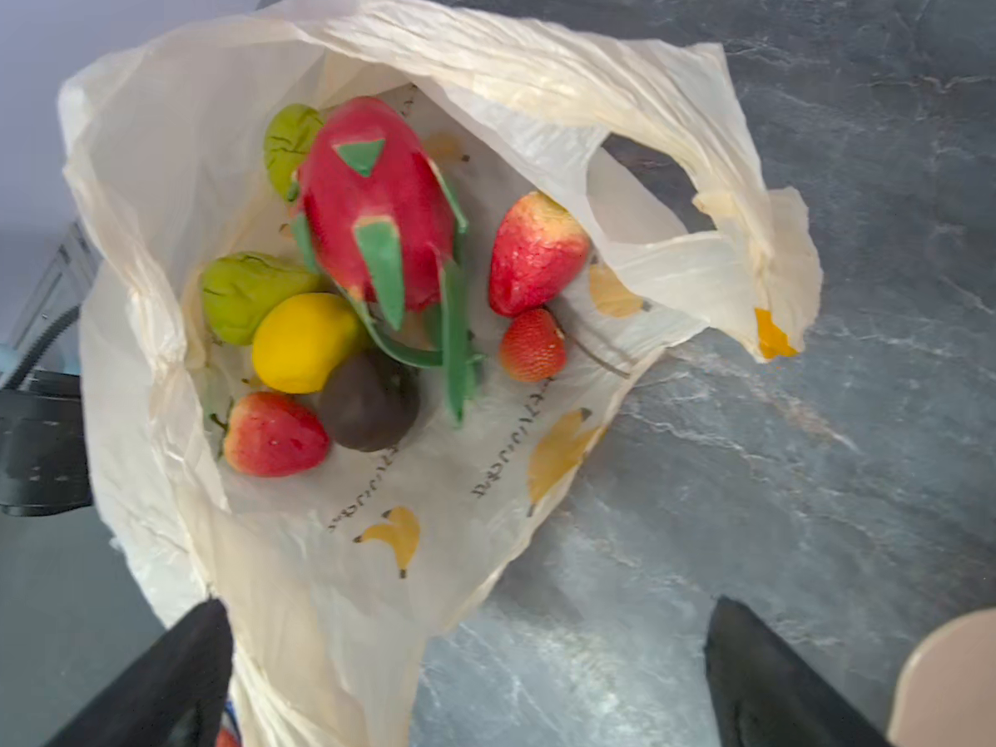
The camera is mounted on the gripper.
Direction to move the gripper sideways, toward the strawberry at column 532, row 352: right.
The gripper lines up with the red fruit at column 542, row 241 by moving to the right.
